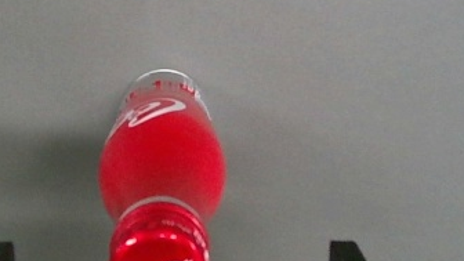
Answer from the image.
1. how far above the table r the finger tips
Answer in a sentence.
The tips are 0.17 m up.
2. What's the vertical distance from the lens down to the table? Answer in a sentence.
The camera is at 0.31 m.
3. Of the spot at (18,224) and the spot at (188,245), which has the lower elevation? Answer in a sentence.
It's the spot at (18,224).
